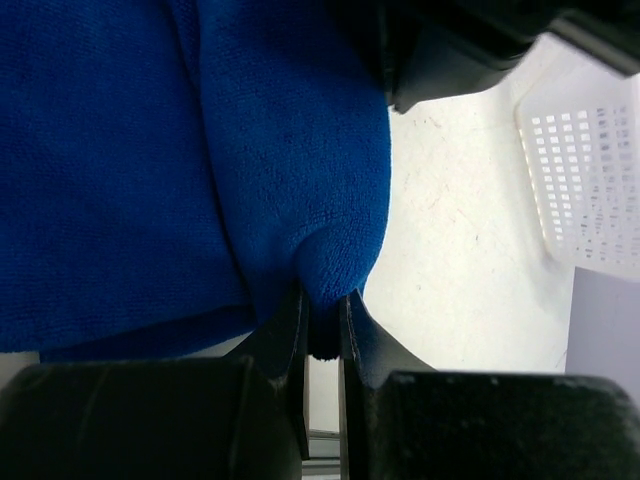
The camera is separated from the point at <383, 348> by 86mm.
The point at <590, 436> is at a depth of 30mm.
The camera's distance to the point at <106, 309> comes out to 131mm.
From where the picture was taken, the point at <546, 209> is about 422mm away.
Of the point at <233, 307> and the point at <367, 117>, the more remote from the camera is the point at <233, 307>.
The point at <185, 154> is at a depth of 151mm.
